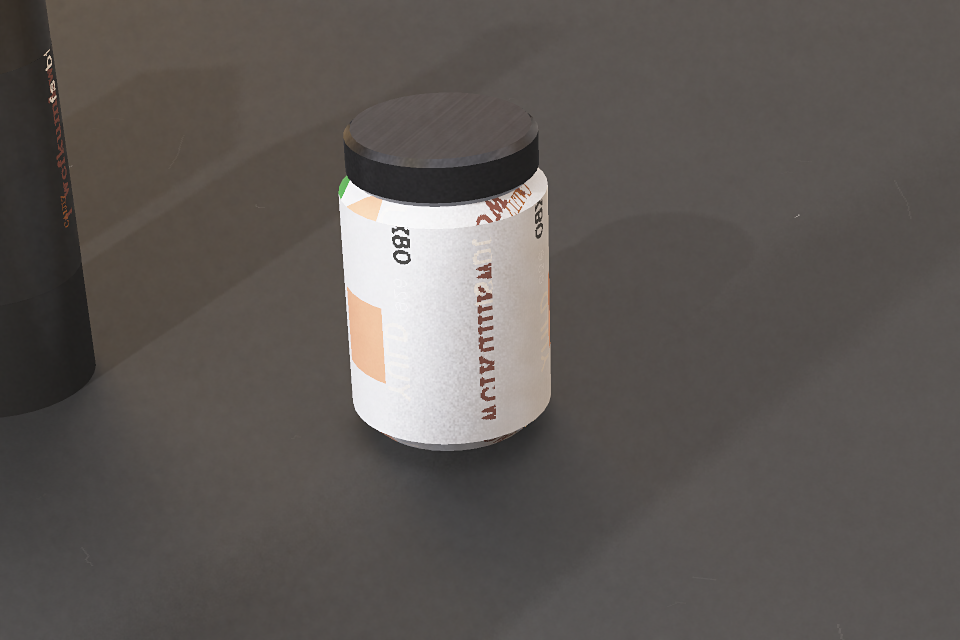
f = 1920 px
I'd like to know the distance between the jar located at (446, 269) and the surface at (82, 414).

14.3 centimeters.

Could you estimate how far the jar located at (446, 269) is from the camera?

56.3 centimeters.

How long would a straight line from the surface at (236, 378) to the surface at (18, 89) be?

12.3 centimeters.

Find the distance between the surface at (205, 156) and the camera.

82.2 centimeters.

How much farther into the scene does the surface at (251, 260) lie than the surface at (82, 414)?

10.2 centimeters.

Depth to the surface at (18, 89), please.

58.5 centimeters.

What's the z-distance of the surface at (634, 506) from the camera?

56.7 centimeters.

